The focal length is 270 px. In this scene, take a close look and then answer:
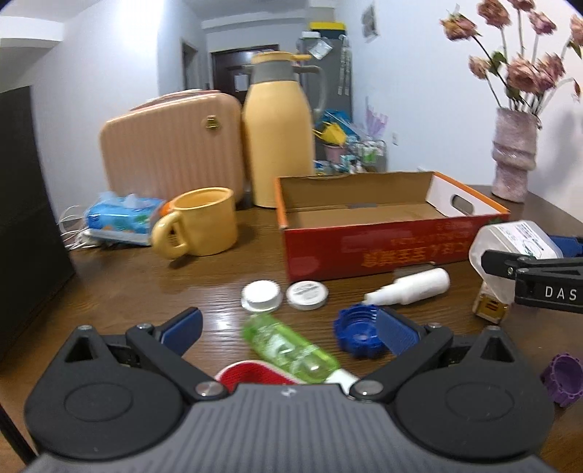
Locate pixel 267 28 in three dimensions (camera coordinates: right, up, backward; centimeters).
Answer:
(-39.0, 363.7, -355.7)

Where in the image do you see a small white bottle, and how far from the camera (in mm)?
(411,287), 259 mm

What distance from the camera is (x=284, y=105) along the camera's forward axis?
46.4cm

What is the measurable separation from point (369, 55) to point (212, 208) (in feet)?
7.901

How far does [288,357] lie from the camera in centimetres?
19.2

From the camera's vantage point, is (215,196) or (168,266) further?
(215,196)

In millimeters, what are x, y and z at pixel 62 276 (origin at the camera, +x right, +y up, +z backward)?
(-372, -55, -327)

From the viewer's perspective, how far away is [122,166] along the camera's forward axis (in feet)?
1.543

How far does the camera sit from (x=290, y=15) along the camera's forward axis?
3.317 m

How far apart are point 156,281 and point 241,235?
163mm

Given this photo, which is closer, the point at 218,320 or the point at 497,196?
the point at 218,320

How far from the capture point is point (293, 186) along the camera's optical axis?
19.36 inches

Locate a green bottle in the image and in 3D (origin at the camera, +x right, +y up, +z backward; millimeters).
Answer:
[287, 345], at (-2, -79, -199)

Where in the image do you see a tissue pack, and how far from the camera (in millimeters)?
(120, 218), 400 millimeters

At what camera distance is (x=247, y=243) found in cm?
42.0

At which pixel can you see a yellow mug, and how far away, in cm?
(204,222), 36.7 cm

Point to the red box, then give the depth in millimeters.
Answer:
[383,250], 304 millimeters

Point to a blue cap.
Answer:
(355,331)

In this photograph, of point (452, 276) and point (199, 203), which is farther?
point (199, 203)

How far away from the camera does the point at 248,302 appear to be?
0.275 meters

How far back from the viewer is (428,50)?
107.7 cm

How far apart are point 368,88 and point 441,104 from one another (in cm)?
125.9

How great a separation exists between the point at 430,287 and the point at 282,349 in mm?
171
